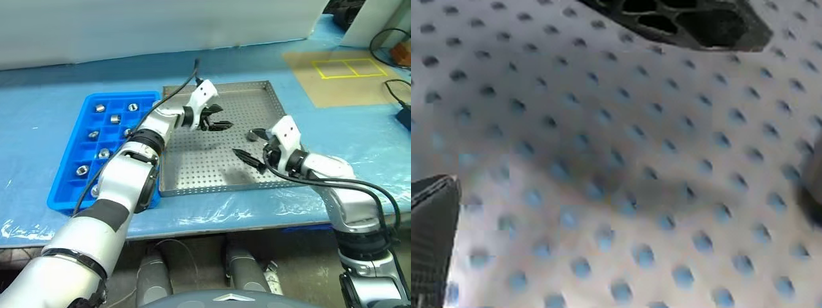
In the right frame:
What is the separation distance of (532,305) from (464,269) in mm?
26

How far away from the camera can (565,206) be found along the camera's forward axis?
0.220 meters

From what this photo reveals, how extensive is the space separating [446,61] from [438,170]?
0.056 m

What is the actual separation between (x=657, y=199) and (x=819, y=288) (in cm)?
6.2

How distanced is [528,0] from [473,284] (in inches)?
5.72

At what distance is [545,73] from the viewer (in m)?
0.259

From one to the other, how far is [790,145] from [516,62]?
117 millimetres

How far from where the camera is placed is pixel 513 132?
238mm

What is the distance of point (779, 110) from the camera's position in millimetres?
258

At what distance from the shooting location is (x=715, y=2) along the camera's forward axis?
5.84 inches

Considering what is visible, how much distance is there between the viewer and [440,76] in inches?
9.91

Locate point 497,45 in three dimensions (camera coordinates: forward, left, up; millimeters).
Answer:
(267, 52, 47)

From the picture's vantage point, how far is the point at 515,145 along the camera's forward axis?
23.4cm

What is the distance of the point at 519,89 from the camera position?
0.252 metres

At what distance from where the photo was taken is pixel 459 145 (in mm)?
232

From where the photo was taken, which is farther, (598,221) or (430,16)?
(430,16)

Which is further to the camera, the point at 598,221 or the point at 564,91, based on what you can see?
the point at 564,91

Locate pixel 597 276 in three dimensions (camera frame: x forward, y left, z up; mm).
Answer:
(203, 7, -40)

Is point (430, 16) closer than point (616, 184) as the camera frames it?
No

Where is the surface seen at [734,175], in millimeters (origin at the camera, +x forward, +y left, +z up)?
(235, -43, -8)

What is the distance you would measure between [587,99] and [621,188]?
0.046m
